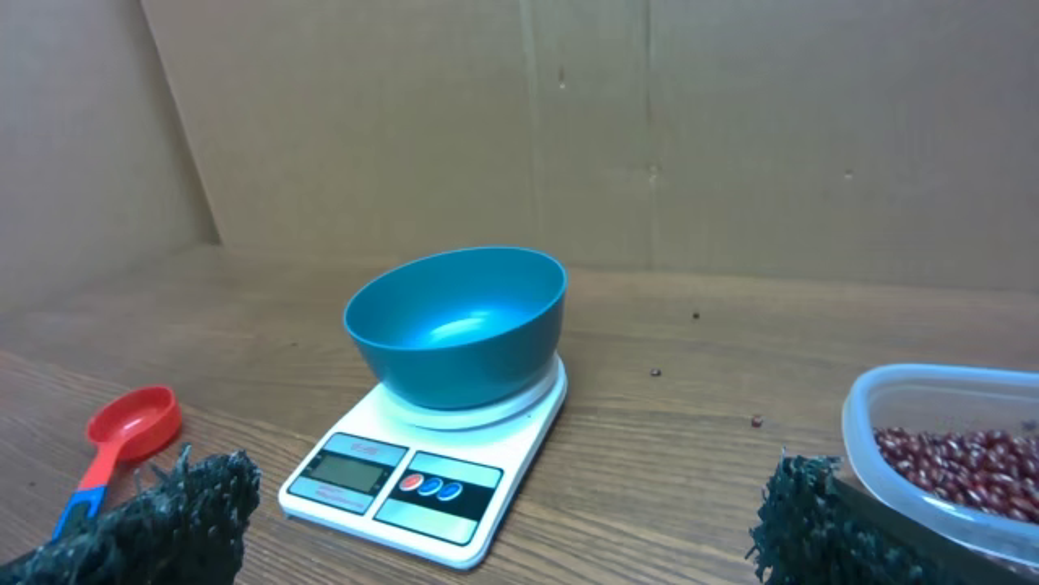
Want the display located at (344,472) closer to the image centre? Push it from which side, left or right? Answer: left
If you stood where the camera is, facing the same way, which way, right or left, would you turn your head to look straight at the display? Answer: left
